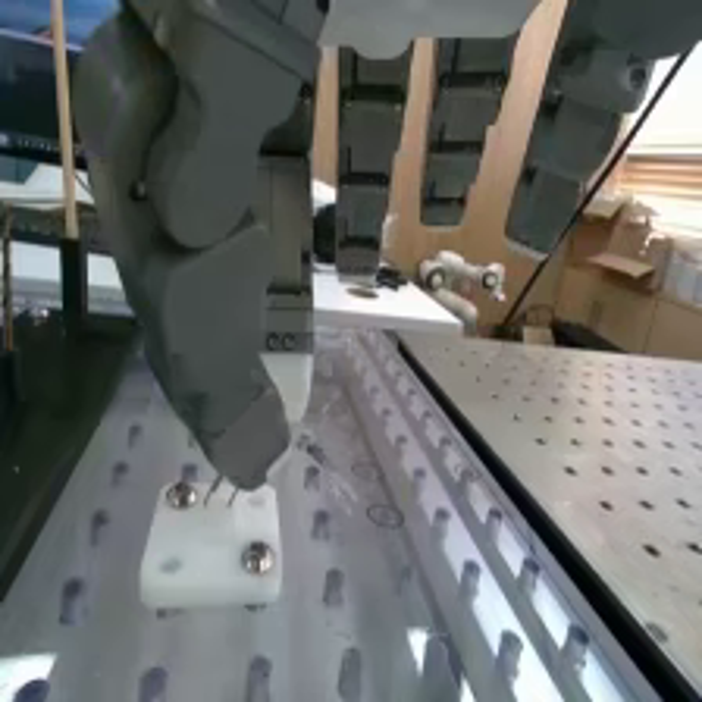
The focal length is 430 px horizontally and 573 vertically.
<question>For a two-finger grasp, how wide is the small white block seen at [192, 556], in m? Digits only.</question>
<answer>0.039</answer>
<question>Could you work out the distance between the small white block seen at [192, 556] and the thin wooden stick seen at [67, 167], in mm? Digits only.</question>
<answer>191</answer>
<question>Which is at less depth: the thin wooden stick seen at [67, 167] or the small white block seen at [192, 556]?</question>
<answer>small white block</answer>
